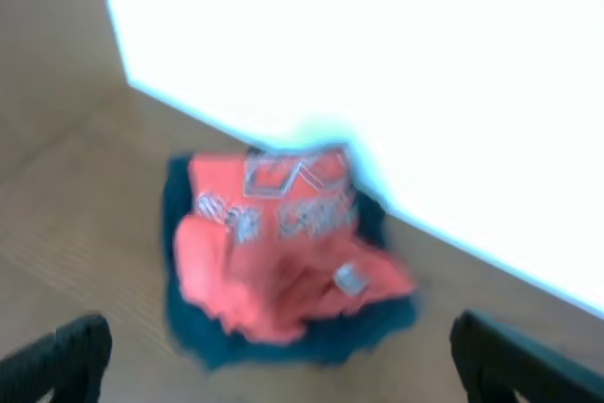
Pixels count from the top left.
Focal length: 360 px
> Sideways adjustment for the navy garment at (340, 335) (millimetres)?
right: 63 millimetres
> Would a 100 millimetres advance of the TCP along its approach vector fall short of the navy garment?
yes
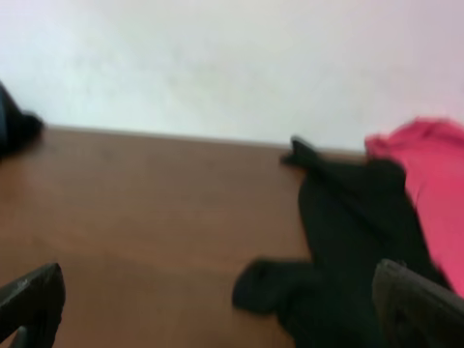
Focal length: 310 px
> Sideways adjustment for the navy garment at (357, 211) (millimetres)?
right: 182 millimetres
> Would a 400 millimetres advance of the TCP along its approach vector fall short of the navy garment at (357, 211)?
no
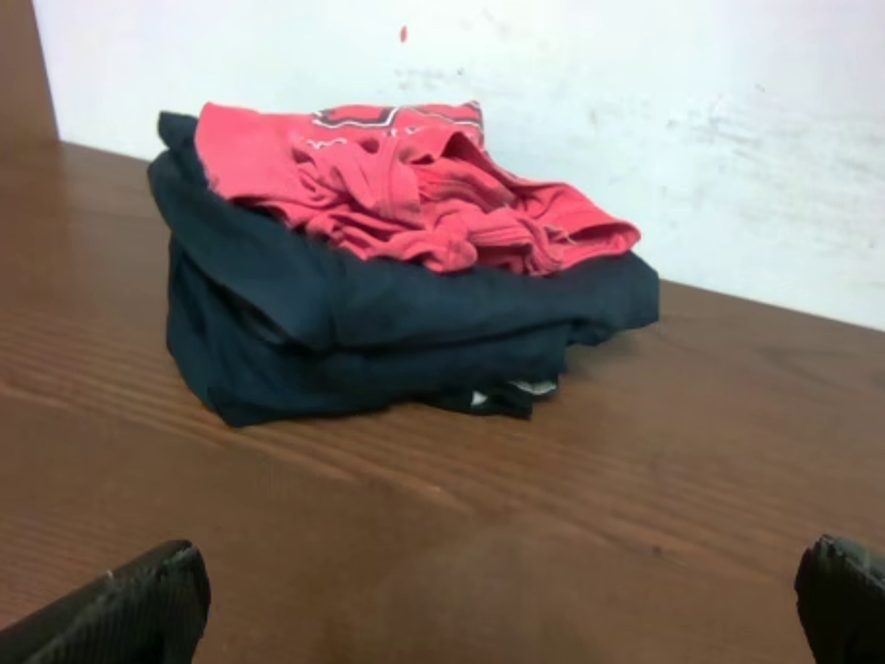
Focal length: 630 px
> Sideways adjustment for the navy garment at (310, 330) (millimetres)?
left: 91 millimetres
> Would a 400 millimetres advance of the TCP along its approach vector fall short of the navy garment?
no
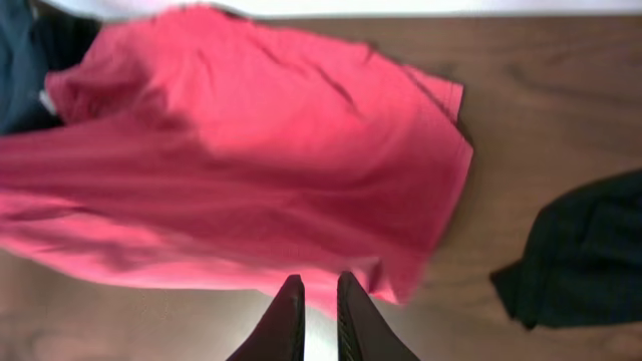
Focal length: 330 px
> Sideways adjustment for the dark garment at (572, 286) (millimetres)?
right: 242 millimetres
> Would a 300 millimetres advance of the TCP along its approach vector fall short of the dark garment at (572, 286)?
no
